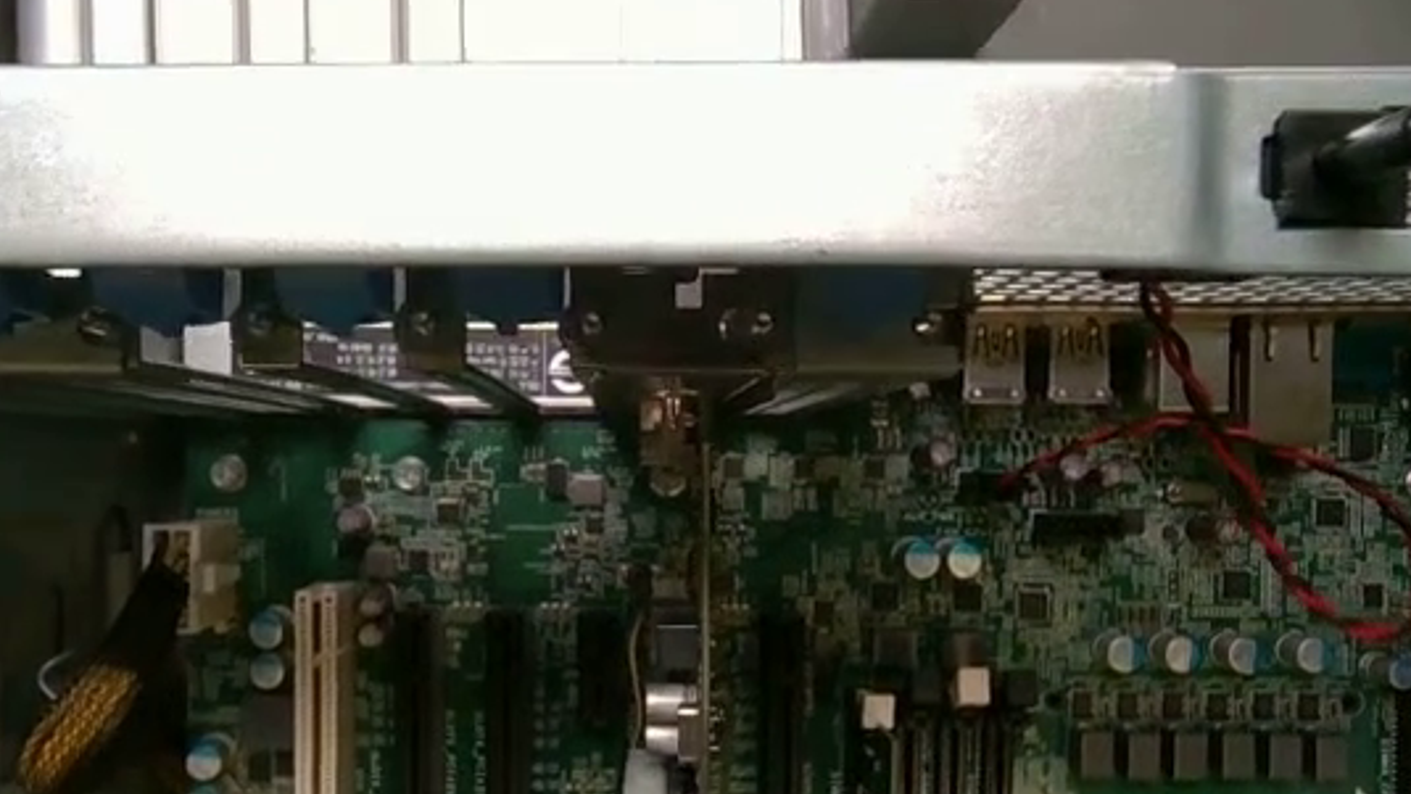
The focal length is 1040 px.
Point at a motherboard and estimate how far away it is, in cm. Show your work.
Location: (1043, 732)
Opposite edges: (190, 688), (1401, 759)
Size in pixels = sqrt((1401 - 190)^2 + (759 - 688)^2) = 1213 px
Physical size ≈ 27.7 cm
Distance from the camera = focal length * physical size / size in pixels = 1040 * 27.7 / 1213 = 23.7 cm
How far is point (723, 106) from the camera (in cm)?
8.5
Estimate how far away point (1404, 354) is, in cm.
22.6
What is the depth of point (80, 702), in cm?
17.1
